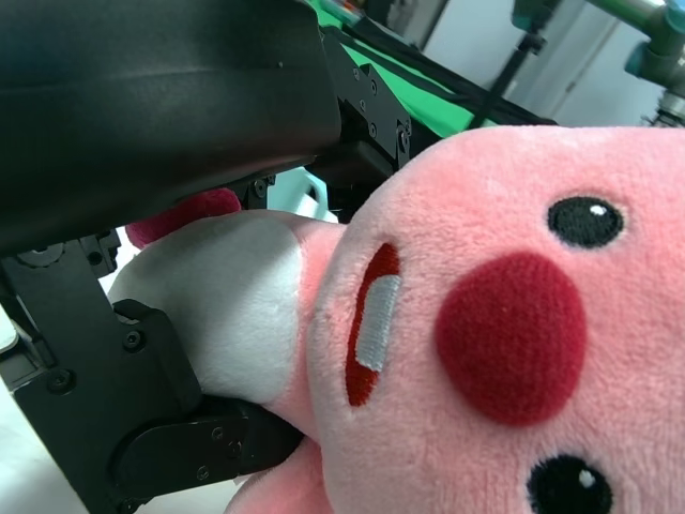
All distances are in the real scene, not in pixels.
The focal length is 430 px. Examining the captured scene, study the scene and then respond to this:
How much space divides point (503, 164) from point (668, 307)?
3.5 centimetres

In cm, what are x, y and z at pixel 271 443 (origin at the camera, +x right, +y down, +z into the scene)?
(-1.8, 4.4, 9.9)

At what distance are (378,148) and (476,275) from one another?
67 millimetres

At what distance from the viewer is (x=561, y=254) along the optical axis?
6.9cm

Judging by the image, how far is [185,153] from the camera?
0.066 metres

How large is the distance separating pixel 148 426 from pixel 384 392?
0.157 ft

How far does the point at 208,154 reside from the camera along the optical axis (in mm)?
69

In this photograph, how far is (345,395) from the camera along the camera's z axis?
0.254ft

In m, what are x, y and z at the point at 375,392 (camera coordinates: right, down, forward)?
(0.005, 0.024, 0.074)

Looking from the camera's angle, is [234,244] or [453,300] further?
[234,244]

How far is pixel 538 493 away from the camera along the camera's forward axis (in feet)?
0.202

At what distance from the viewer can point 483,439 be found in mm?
65

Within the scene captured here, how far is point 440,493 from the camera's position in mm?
66

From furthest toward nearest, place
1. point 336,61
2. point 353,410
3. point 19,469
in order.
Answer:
1. point 19,469
2. point 336,61
3. point 353,410

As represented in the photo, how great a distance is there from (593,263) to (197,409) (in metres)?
0.082

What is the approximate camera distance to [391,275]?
0.252 ft

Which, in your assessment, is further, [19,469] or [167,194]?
[19,469]

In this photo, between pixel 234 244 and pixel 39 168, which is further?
pixel 234 244

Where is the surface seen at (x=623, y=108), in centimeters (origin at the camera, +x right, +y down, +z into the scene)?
(95.5, -51.6, 145.9)

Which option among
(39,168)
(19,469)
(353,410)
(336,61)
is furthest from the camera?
(19,469)

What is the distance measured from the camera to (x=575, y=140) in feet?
0.251

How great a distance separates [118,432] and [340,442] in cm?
4.3

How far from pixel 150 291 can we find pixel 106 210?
0.136ft
